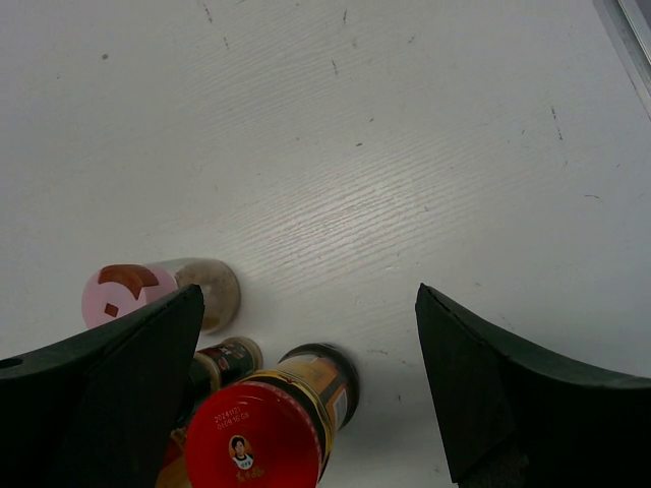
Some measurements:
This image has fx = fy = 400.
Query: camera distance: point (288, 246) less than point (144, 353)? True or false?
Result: False.
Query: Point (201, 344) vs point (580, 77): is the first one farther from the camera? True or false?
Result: True.
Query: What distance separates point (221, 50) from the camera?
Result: 34.9 cm.
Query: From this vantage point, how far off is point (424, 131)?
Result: 30.3 cm.
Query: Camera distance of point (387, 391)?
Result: 29.8 cm.
